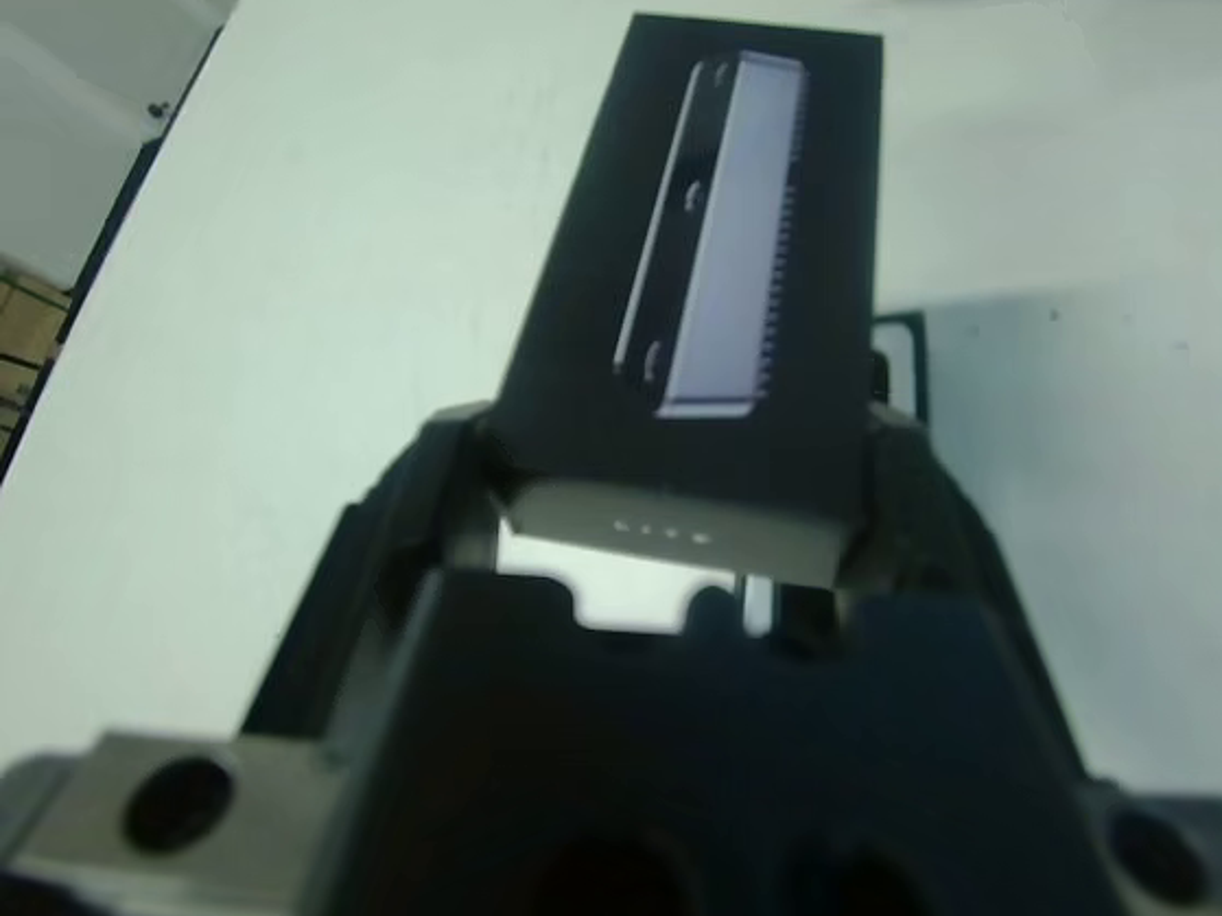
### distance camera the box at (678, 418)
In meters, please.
About 0.10 meters.

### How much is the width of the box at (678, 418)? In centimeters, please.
About 5 centimeters.

